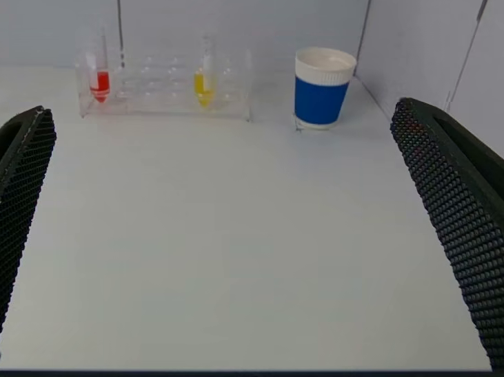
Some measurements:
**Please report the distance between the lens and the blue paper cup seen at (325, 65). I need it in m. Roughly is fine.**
0.60 m

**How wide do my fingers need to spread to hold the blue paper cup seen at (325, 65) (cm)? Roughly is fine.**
6 cm

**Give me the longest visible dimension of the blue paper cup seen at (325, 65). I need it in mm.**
109 mm

